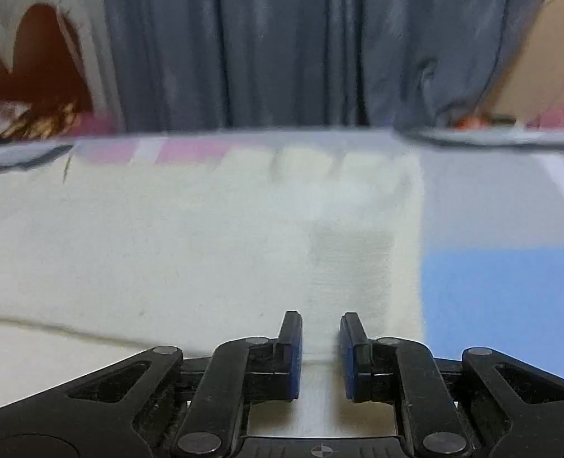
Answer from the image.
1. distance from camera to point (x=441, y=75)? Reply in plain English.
It's 98.8 centimetres away.
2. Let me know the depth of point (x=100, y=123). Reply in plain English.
Its depth is about 127.9 centimetres.
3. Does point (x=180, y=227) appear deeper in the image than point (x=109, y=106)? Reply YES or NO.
NO
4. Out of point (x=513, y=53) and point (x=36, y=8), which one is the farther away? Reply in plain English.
That would be point (x=36, y=8).
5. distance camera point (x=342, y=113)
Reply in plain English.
Looks like 116.8 centimetres.
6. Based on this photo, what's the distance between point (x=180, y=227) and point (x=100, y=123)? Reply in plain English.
approx 121.8 centimetres
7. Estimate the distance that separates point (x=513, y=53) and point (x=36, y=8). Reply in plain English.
~149.3 centimetres
